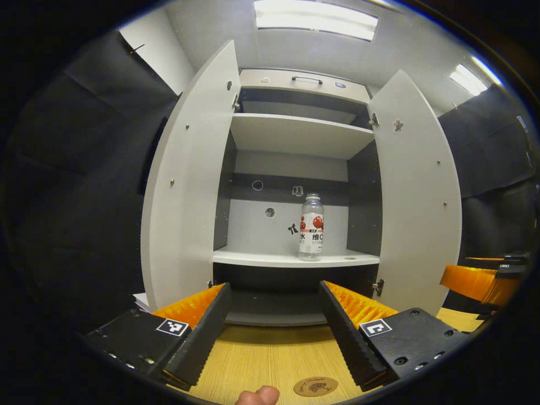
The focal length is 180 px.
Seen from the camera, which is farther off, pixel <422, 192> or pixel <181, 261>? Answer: Between pixel <422, 192> and pixel <181, 261>, the more distant from the lens is pixel <422, 192>.
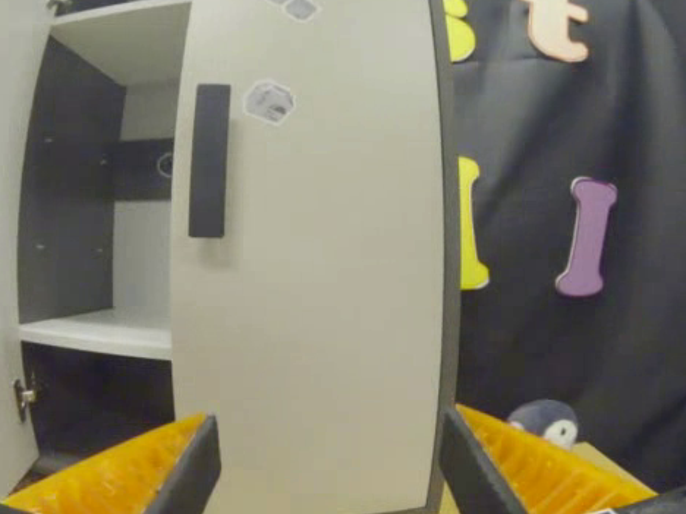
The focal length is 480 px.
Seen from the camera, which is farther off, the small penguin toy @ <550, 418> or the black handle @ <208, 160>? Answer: Between the small penguin toy @ <550, 418> and the black handle @ <208, 160>, the more distant from the lens is the small penguin toy.
